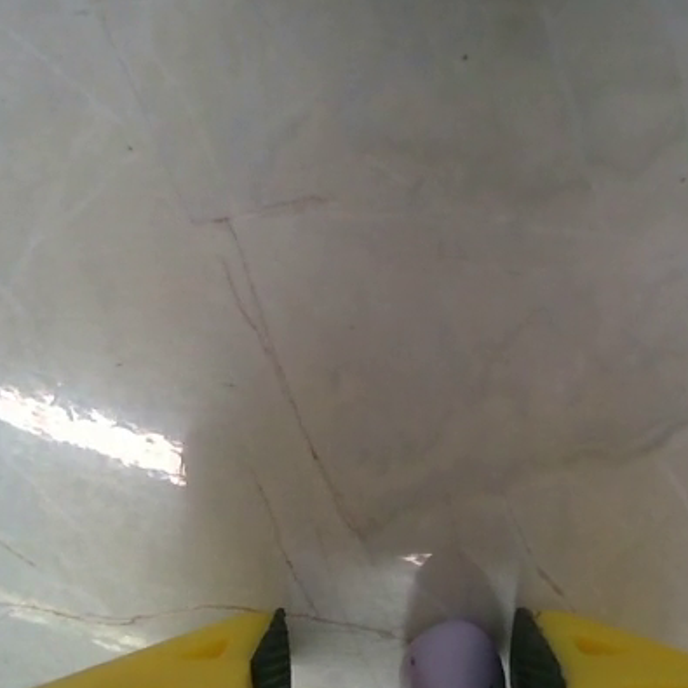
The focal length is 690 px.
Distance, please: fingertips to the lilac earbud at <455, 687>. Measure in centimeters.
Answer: 1.1 centimeters
